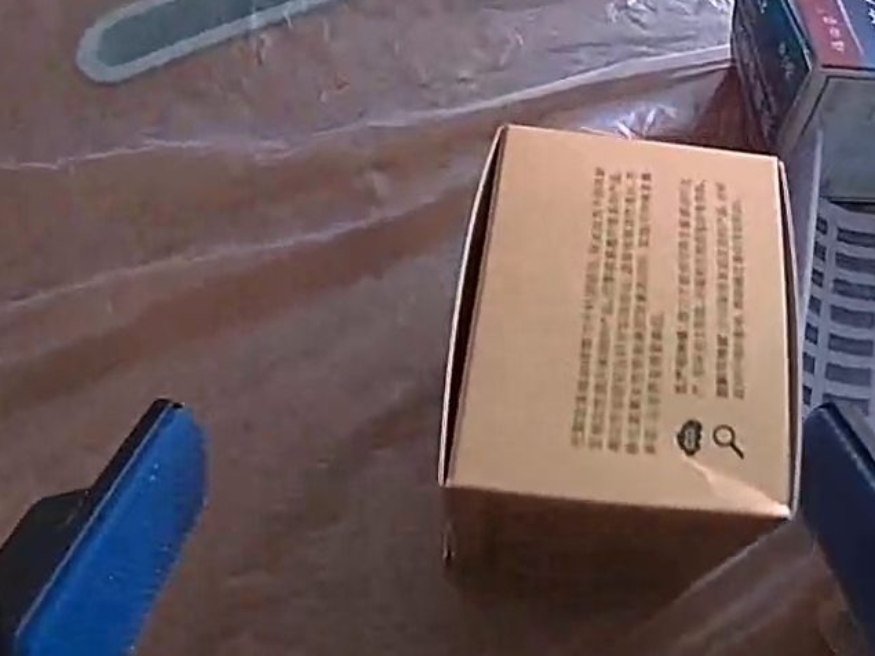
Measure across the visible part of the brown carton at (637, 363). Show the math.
Actual span ≈ 4.7 cm
Opposite edges: (448, 352), (797, 374)
Apparent span = √((797 - 448)² + (374 - 352)²) = 350 px
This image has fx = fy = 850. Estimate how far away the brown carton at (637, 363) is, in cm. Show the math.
Distance from the camera = focal length × actual span / apparent span = 850 × 4.7 / 350 = 11.4 cm
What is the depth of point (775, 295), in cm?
11.4
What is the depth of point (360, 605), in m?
0.138
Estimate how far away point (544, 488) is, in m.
0.098
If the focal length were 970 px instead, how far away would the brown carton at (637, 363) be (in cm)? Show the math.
Distance from the camera = focal length × actual span / apparent span = 970 × 4.7 / 350 = 13.0 cm
